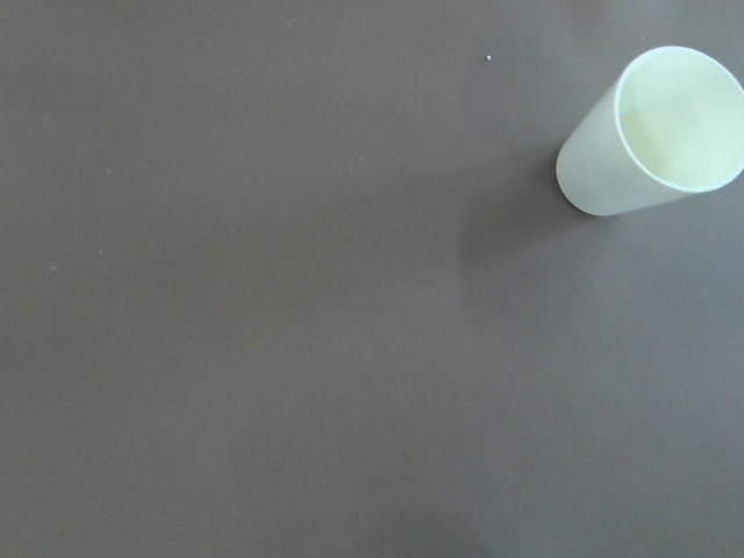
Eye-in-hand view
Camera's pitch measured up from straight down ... 12 deg
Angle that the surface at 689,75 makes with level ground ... 83 deg
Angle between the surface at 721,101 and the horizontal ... 84 deg
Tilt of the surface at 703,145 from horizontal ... 85 deg
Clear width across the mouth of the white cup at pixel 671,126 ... 7.3 cm
